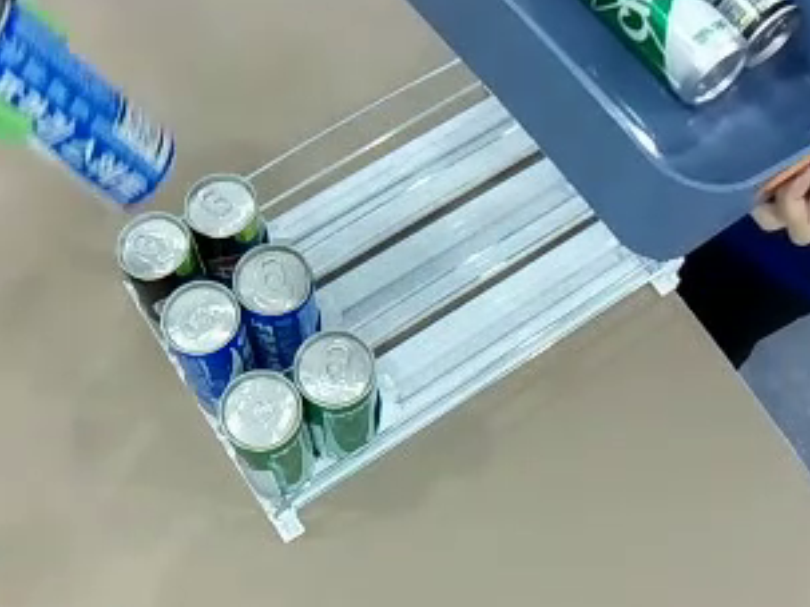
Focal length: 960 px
<question>Tell me if the green can at 335,365 would slide into a 3cm opening without touching the sides. Write 1 for yes and 0 for no.</question>
<answer>0</answer>
<question>How much is the width of the black can at 159,252?</question>
<answer>5.5cm</answer>
<question>Which is at less depth: the dark blue bin or the green can at 335,365?</question>
<answer>the dark blue bin</answer>
